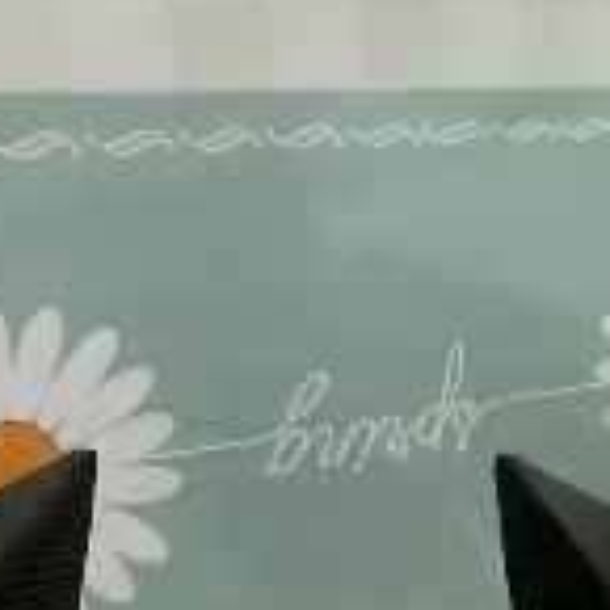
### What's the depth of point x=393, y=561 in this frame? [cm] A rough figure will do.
40

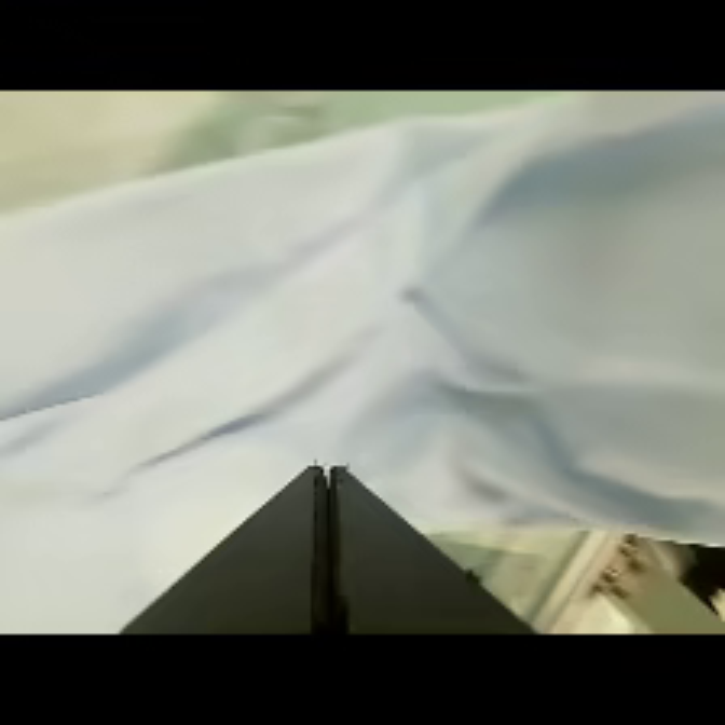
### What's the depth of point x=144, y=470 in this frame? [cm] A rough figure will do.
28

